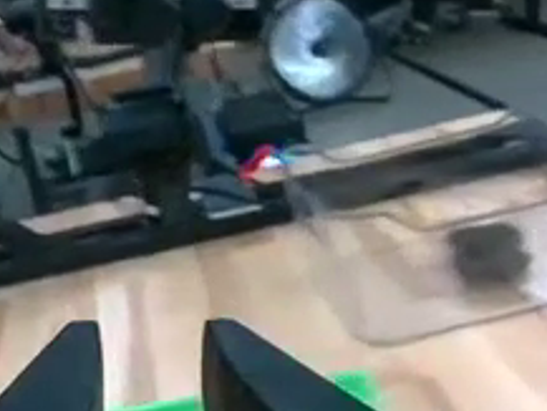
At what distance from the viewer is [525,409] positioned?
514mm

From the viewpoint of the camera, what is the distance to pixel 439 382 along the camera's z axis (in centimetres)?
55.0

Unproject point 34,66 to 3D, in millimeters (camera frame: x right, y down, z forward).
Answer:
(-561, -328, 1873)

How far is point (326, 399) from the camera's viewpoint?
3.32 inches

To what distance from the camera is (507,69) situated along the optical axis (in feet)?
14.787

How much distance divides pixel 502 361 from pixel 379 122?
3.306 metres

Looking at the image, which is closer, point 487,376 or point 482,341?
point 487,376

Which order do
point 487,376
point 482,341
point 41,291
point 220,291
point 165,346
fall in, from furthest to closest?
point 41,291, point 220,291, point 165,346, point 482,341, point 487,376

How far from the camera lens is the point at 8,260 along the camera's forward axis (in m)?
0.805

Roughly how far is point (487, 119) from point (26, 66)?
125.0 centimetres

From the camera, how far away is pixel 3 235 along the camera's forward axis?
2.578ft

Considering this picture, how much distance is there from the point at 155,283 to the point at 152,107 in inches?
6.49

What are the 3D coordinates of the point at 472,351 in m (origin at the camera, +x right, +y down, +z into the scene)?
(0.126, 0.096, 0.576)

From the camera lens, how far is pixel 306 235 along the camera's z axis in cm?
78.9

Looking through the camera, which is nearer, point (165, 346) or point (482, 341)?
point (482, 341)

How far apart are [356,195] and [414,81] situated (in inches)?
142.92

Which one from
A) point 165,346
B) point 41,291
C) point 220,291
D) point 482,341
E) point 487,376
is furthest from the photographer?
point 41,291

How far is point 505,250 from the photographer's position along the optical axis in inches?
24.63

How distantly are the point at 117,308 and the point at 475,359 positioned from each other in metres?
0.298

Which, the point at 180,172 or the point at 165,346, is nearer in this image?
the point at 165,346

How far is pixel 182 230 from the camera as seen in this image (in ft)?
2.672

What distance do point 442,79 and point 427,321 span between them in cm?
392.7

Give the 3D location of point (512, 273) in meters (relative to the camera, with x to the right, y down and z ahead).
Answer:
(0.165, 0.049, 0.634)
